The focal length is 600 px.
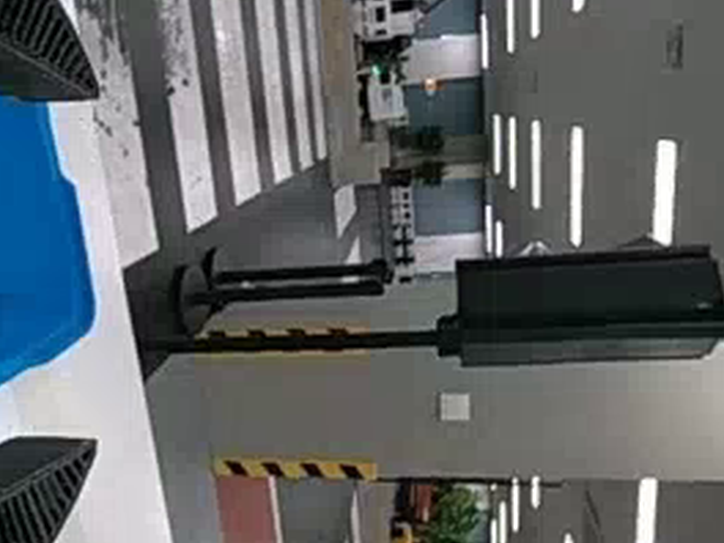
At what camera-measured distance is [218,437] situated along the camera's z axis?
2.77 meters

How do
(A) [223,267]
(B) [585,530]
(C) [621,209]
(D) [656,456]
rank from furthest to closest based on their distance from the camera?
(B) [585,530] → (C) [621,209] → (A) [223,267] → (D) [656,456]

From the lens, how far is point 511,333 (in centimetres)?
171.9

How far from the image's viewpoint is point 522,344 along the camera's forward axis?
1.75 metres

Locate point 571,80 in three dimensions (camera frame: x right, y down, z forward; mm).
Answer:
(2161, -1984, 6340)

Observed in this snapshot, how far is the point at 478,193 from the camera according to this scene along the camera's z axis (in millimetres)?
11653

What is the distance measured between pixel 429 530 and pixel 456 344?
8.73 meters

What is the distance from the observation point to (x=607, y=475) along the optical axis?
2.62 meters

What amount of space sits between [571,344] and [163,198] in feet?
5.46

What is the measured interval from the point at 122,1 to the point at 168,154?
63.1 centimetres

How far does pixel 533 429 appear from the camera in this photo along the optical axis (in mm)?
2596

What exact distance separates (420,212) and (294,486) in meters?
8.21

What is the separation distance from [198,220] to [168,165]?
37.5 cm

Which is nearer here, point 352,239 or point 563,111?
point 563,111

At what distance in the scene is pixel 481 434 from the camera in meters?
2.63

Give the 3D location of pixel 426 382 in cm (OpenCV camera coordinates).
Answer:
(27.1, 47.9, 259.5)

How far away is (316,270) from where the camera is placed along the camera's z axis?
2.81 metres

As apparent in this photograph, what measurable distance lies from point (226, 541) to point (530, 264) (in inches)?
84.64

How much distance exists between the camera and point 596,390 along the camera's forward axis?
2.52 m

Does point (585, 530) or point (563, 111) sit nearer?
point (585, 530)

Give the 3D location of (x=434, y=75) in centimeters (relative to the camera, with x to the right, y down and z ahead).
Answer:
(127.3, -350.7, 1071.4)

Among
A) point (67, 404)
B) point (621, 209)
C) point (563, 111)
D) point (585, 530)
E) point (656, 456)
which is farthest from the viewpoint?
point (563, 111)

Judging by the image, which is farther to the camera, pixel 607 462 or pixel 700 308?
pixel 607 462
